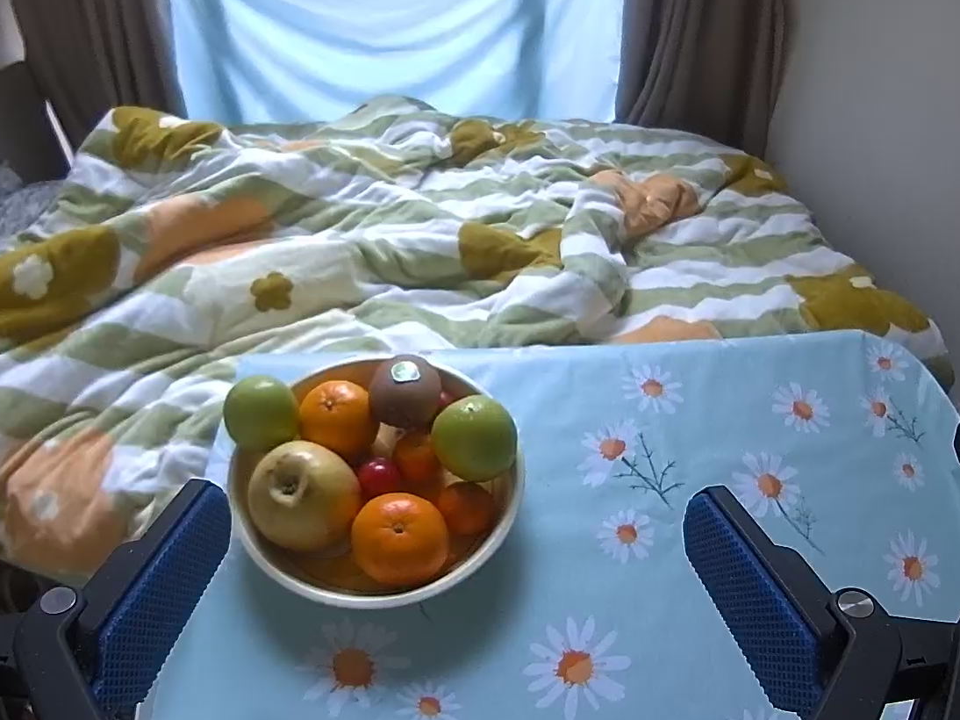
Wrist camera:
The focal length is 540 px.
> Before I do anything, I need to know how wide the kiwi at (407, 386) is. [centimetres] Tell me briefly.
The real width of the kiwi at (407, 386) is roughly 4.8cm.
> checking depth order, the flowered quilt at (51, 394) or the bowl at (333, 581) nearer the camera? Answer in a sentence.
Checking the flowered quilt at (51, 394) against the bowl at (333, 581), the one with less depth is the bowl.
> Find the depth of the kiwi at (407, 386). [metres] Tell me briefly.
Measured from the camera, the kiwi at (407, 386) is 0.360m away.
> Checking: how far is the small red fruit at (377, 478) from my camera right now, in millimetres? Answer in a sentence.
The small red fruit at (377, 478) has a depth from the camera of 339mm.
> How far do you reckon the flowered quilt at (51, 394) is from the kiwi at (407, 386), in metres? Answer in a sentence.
Going straight from the flowered quilt at (51, 394) to the kiwi at (407, 386) covers 0.625m.
